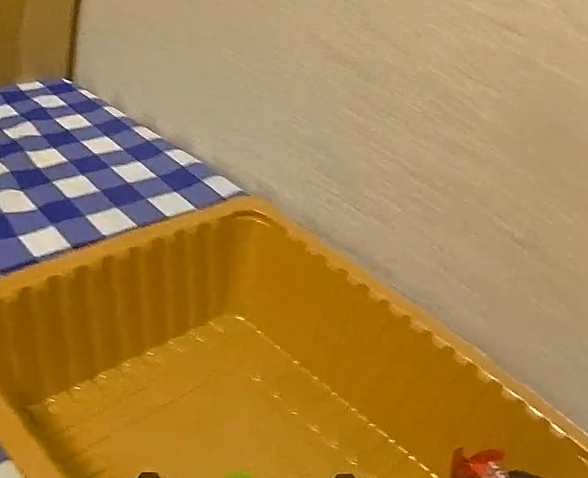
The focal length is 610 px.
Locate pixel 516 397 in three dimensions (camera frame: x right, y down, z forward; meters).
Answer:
(0.112, 0.075, 0.283)

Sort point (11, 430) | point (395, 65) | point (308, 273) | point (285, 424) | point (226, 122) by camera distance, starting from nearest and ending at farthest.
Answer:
point (11, 430) → point (285, 424) → point (308, 273) → point (395, 65) → point (226, 122)

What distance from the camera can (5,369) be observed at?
26.5 centimetres

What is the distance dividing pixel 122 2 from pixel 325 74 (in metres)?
0.265

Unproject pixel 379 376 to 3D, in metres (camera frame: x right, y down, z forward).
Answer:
(0.048, 0.074, 0.329)

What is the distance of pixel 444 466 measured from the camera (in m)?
0.307

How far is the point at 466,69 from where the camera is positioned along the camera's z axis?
368 mm

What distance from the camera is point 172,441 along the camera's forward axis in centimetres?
29.0

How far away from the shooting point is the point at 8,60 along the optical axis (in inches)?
23.27

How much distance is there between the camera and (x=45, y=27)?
60.5 centimetres

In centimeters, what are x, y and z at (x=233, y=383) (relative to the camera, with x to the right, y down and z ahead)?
(-3.4, 8.0, 33.4)

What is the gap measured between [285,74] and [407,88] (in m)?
0.109

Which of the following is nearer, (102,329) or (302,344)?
(102,329)

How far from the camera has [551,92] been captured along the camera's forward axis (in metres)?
0.334

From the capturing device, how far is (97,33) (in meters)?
0.617

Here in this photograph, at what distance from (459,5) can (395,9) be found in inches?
1.87

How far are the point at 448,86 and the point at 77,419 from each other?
297 millimetres

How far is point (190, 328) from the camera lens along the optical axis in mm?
359

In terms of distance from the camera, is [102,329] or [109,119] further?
[109,119]

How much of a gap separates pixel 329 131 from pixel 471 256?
140 millimetres

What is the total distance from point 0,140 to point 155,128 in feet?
0.502

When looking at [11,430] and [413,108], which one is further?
[413,108]

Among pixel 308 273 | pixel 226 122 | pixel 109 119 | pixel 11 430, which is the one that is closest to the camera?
pixel 11 430
